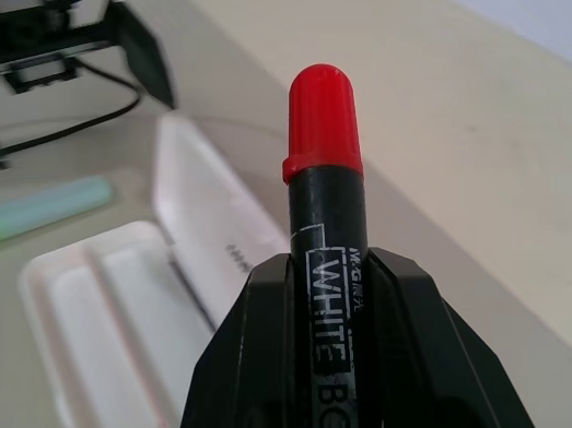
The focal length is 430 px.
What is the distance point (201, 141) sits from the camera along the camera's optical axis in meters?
0.25

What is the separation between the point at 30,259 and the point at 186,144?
0.14 m

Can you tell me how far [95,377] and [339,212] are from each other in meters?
0.21

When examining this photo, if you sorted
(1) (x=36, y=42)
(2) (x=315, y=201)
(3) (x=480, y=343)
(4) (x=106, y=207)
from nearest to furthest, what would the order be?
(3) (x=480, y=343), (2) (x=315, y=201), (1) (x=36, y=42), (4) (x=106, y=207)

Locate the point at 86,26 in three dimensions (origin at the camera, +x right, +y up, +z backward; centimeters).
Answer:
(-11.1, 10.5, -24.4)

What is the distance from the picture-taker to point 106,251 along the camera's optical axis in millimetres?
293

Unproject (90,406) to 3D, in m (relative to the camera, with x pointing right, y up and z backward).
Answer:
(-0.105, -0.104, -0.229)

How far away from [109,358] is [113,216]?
0.361 feet

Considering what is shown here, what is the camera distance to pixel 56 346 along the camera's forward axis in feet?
0.82

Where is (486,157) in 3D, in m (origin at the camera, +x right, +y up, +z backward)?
(0.204, 0.057, -0.435)

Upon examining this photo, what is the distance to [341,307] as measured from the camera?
8.0 centimetres

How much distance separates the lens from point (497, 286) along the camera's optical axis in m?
0.33

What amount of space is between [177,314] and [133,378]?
4.3 centimetres

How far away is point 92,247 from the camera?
294 mm

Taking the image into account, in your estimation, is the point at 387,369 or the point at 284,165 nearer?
the point at 387,369

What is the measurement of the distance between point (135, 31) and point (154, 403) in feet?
0.66

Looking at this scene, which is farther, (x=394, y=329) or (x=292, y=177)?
(x=292, y=177)

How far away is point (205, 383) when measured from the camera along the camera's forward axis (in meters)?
0.06

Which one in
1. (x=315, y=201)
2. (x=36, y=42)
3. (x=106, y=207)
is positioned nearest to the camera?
(x=315, y=201)

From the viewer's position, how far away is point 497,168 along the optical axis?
42.6cm

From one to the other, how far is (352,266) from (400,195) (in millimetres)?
309

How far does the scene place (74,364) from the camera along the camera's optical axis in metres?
0.24

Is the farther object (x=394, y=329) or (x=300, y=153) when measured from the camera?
(x=300, y=153)
